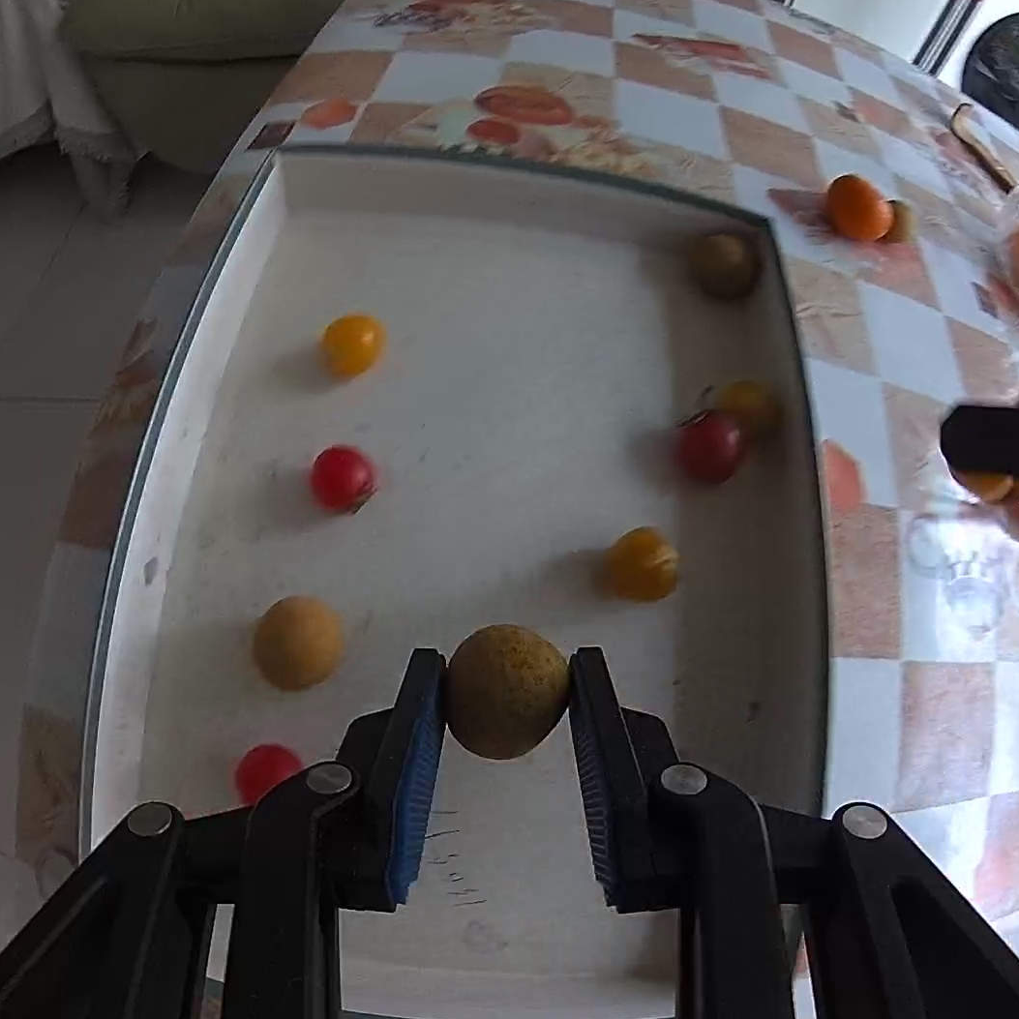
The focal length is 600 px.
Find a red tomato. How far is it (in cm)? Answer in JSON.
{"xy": [341, 478], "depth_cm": 17.2}
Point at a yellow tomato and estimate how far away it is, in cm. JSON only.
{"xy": [353, 343], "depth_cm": 18.7}
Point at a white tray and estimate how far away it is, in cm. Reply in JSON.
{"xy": [503, 186], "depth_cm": 21.5}
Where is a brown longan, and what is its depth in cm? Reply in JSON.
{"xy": [508, 691], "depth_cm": 10.6}
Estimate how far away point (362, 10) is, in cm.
29.7
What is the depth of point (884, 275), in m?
0.26
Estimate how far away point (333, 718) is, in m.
0.16
